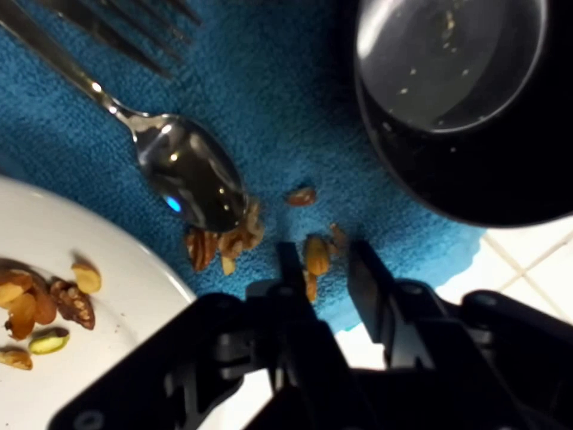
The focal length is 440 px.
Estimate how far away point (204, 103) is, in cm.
14.8
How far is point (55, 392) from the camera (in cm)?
20.1
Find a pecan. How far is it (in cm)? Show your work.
Position in the image: (72, 300)
Edges: (51, 286), (95, 322)
Size in pixels = √((95 - 51)² + (322 - 286)²) = 57 px
Real size ≈ 2.2 cm
Depth = focal length · real size / size in pixels = 440 · 2.2 / 57 = 17.0 cm
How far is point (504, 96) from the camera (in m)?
0.154
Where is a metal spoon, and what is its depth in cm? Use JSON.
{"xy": [188, 171], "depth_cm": 15.5}
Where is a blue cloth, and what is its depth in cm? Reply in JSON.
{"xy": [260, 84], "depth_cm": 14.6}
